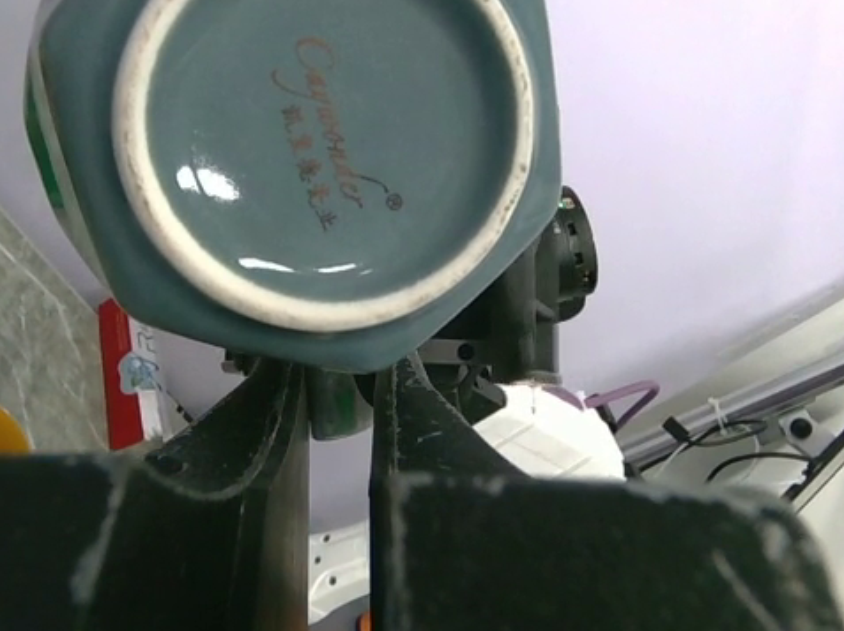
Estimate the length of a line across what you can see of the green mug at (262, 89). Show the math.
True span ≈ 6.5 cm
Edges: (37, 25), (558, 174)
Apparent span = sqrt((558 - 37)^2 + (174 - 25)^2) = 542 px
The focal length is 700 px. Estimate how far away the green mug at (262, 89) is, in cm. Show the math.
Depth = focal length * true span / apparent span = 700 * 6.5 / 542 = 8.4 cm
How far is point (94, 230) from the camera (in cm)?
7.9
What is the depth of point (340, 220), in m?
0.086
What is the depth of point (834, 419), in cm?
81.3
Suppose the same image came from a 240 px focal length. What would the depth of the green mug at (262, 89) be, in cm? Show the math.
Depth = focal length * true span / apparent span = 240 * 6.5 / 542 = 2.9 cm
